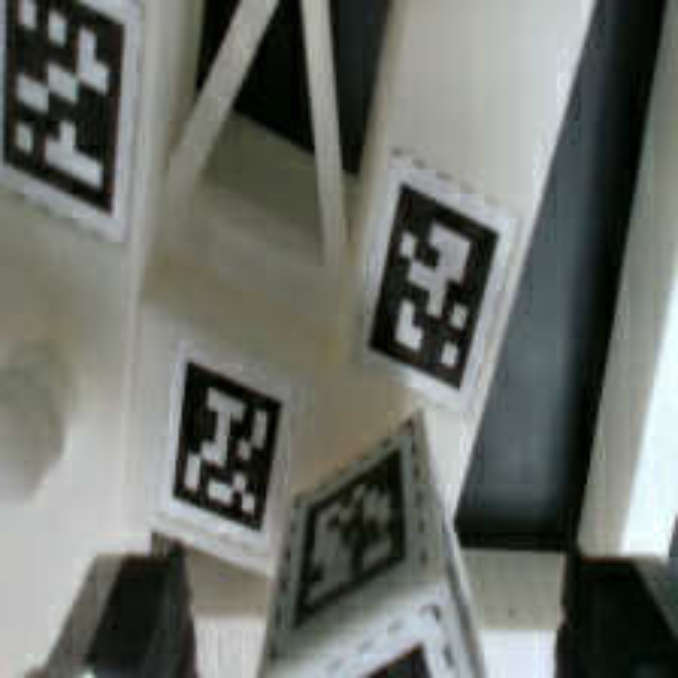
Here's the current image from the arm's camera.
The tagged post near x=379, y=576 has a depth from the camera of 7.4 cm.
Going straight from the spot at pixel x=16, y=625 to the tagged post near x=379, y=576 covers 9.5 cm.
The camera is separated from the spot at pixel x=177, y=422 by 10.2 cm.
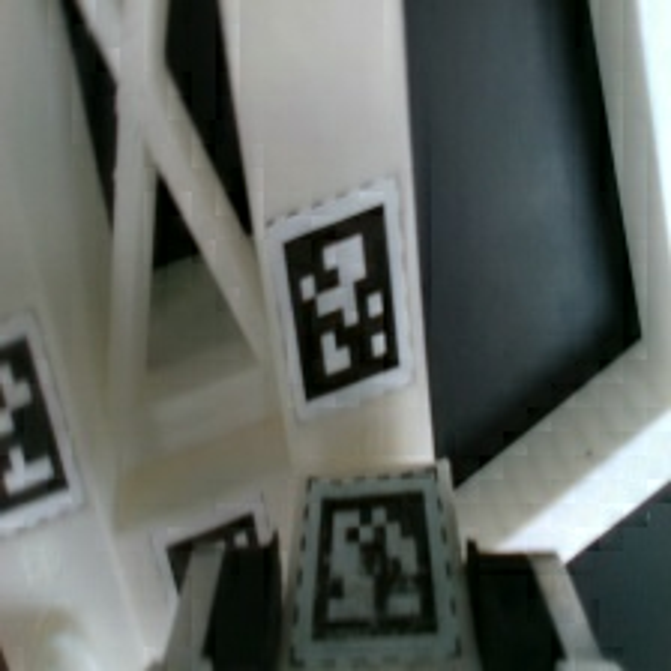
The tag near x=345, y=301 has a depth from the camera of 9.8 cm.
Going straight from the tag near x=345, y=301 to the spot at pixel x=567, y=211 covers 13.8 cm.
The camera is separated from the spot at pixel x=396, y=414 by 10.4 cm.
